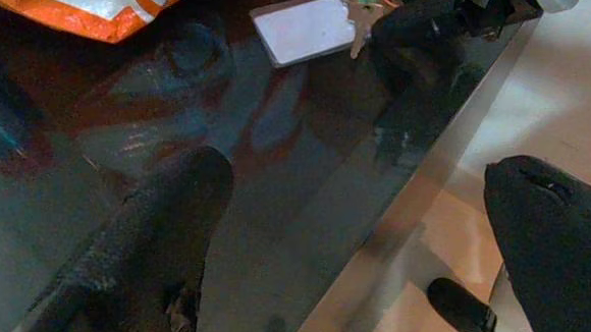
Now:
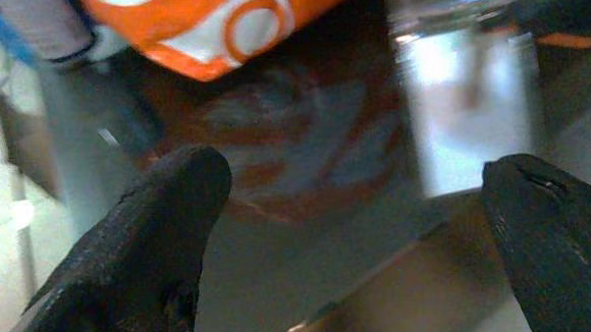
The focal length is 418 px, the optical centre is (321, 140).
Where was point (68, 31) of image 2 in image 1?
out of view
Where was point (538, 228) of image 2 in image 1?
on the gripper
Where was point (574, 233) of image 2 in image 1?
on the gripper
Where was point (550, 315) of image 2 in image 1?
on the gripper
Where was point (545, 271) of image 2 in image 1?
on the gripper
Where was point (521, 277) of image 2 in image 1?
on the gripper
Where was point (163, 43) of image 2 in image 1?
out of view
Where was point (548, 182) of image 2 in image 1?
on the gripper
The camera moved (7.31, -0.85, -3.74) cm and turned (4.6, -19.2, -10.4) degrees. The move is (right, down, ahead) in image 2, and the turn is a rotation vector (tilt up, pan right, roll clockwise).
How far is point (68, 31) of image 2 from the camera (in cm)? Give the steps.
In image 1: out of view, so can't triangulate
Depth by eye ≈ 44.2 cm
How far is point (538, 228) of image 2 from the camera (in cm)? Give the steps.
In image 1: it moves with the camera, so can't triangulate
Depth by eye ≈ 7.7 cm
